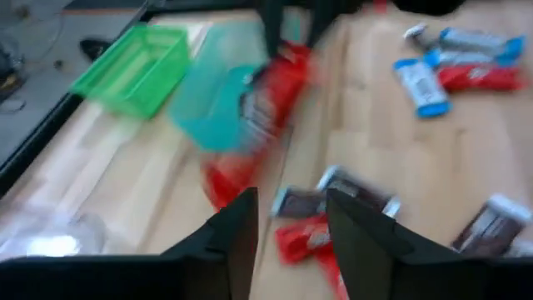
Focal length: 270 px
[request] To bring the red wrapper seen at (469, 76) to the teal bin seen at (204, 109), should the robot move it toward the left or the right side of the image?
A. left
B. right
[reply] A. left
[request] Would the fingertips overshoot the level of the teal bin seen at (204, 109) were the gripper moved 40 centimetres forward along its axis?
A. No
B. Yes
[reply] B. Yes
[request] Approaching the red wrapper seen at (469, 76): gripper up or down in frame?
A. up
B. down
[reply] A. up
